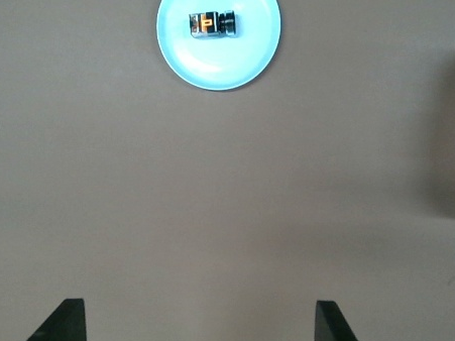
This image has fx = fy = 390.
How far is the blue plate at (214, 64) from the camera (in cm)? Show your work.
True size ≈ 18.5 cm
Opposite edges: (156, 25), (279, 25)
Size in pixels = 279 - 156 = 123 px
Depth = focal length · true size / size in pixels = 390 · 18.5 / 123 = 58.7 cm
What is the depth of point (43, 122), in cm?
64.1
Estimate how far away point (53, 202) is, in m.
0.661
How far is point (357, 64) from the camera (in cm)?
59.2
